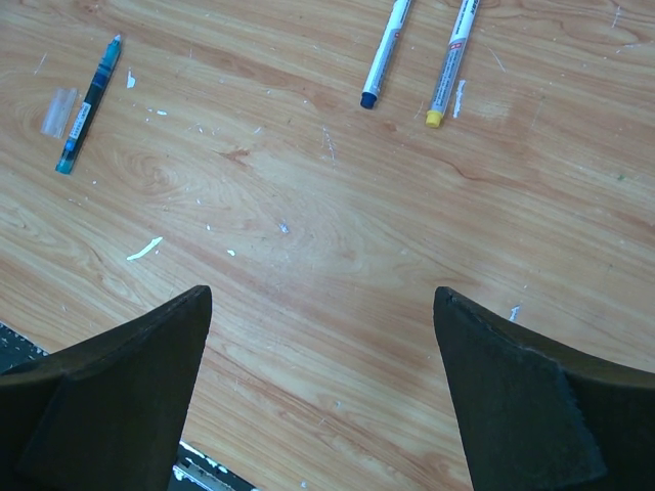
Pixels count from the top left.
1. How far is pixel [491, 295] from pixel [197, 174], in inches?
8.7 inches
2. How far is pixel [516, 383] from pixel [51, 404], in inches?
3.5 inches
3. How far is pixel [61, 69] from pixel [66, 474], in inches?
14.5 inches
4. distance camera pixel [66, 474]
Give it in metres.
0.069 metres
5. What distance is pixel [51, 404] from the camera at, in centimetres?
6.3 centimetres
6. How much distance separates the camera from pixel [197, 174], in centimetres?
29.7 centimetres
